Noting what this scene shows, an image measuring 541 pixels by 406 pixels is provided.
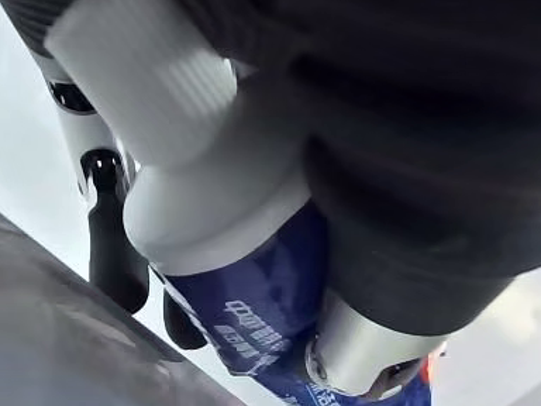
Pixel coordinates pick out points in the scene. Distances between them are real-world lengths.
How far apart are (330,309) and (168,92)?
0.044 metres

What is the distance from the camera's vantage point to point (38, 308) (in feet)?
0.293

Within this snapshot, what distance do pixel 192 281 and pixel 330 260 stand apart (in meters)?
0.022

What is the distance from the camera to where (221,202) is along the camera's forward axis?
0.061 m

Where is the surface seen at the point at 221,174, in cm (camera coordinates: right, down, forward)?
(-0.7, -0.4, 6.0)

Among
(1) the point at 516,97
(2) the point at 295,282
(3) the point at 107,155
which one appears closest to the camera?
(1) the point at 516,97

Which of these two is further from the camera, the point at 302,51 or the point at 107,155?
the point at 107,155

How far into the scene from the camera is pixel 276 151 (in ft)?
0.191

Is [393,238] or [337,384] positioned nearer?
[393,238]

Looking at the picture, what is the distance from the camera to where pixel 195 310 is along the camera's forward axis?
0.072 metres

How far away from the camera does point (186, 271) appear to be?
2.58 inches

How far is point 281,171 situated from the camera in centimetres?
5.8

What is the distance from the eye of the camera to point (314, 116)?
52 millimetres

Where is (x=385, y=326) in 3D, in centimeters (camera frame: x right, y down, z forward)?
(1.9, 2.0, 6.8)

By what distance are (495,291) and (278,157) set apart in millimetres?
36

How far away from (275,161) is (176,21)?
0.020 meters

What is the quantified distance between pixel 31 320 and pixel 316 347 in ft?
0.198

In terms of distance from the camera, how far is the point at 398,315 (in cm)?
6.6

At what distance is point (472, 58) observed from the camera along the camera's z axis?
42mm

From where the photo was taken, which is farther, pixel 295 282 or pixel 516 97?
pixel 295 282

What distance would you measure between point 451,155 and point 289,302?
0.037 meters

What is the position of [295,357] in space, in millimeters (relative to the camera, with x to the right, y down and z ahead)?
(5, 32, 84)

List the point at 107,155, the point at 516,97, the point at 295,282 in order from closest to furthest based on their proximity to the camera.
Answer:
the point at 516,97
the point at 295,282
the point at 107,155
